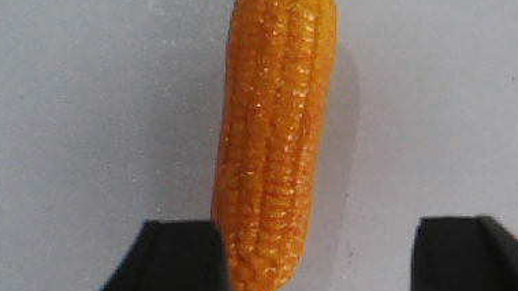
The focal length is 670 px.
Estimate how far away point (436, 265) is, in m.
0.100
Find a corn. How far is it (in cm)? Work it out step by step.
Position in the image: (284, 18)
Edge pixels: (220, 135), (318, 146)
Span in the image = √((318 - 220)² + (146 - 135)²) = 99 px
Actual span ≈ 3.8 cm
Depth = focal length · actual span / span in the image = 670 · 3.8 / 99 = 25.7 cm
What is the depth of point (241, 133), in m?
0.258
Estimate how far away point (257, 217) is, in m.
0.253
